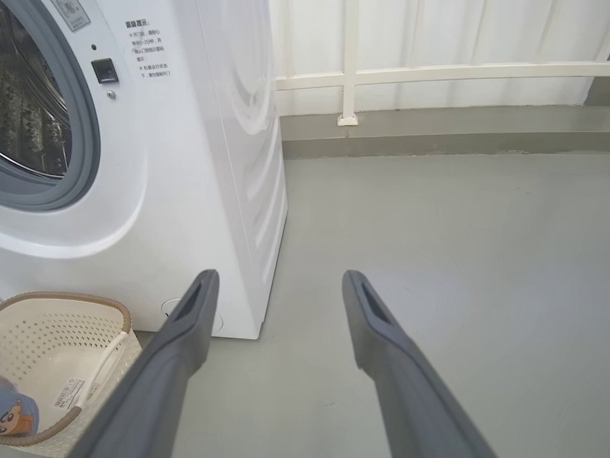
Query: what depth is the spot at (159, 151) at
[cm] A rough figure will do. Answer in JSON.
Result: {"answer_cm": 32}
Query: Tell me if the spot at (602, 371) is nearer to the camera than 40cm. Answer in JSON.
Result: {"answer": false}
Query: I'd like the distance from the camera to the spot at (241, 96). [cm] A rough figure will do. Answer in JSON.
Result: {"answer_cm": 41}
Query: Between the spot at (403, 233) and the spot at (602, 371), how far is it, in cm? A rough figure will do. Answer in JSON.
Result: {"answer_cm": 41}
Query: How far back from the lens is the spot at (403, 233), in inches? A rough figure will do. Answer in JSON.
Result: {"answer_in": 31}
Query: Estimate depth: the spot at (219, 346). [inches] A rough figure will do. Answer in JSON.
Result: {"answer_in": 22}
